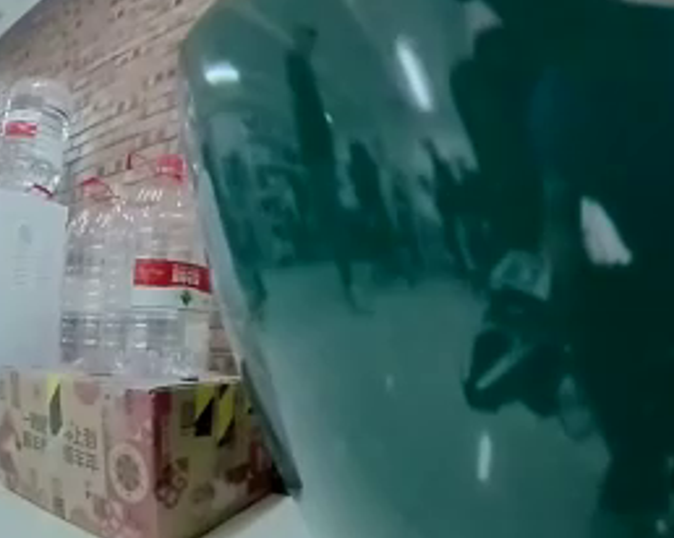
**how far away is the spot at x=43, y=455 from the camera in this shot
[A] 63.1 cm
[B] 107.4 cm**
A

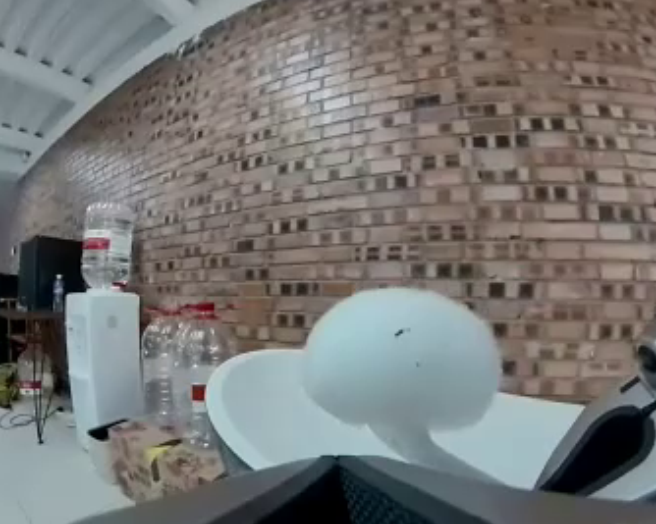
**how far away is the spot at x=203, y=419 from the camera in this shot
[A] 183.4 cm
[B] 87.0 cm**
B

